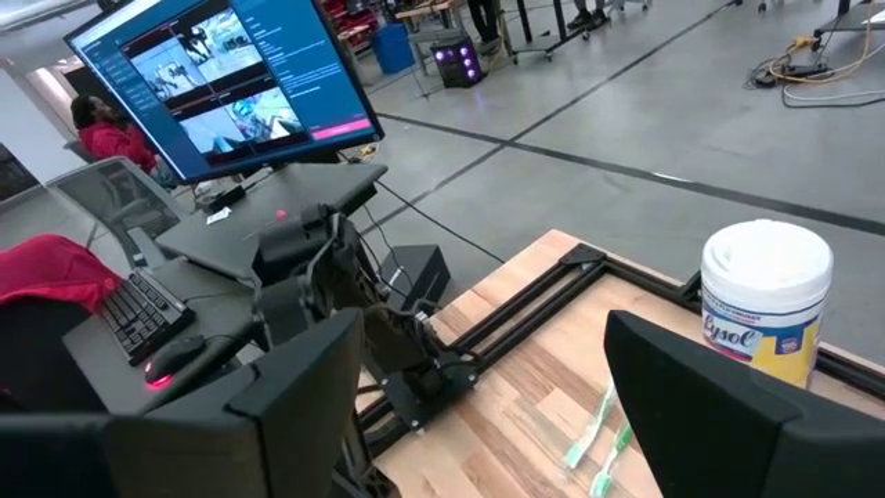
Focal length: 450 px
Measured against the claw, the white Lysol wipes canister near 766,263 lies right.
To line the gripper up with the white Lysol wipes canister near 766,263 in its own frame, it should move 29.6 cm to the right and 10.4 cm down.
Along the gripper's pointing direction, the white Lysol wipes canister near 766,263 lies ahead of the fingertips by 29.9 cm.
